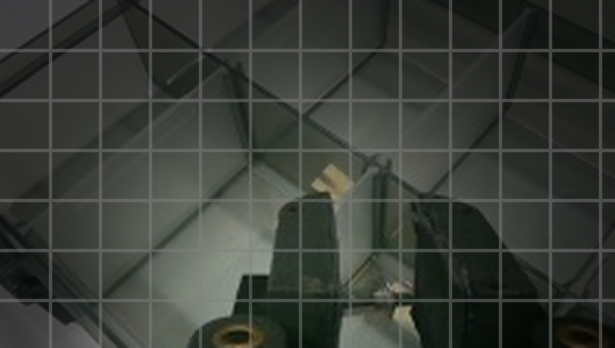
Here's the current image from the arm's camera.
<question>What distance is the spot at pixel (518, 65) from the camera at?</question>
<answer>16.9 centimetres</answer>
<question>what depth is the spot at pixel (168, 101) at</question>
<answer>20.3 centimetres</answer>
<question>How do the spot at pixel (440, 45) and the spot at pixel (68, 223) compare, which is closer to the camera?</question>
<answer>The spot at pixel (68, 223)</answer>
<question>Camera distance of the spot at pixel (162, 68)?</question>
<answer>18.7 centimetres</answer>
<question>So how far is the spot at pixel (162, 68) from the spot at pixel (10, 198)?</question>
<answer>6.1 centimetres</answer>
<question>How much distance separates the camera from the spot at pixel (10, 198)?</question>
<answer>18.3 centimetres</answer>
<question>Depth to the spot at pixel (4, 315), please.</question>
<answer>16.5 centimetres</answer>
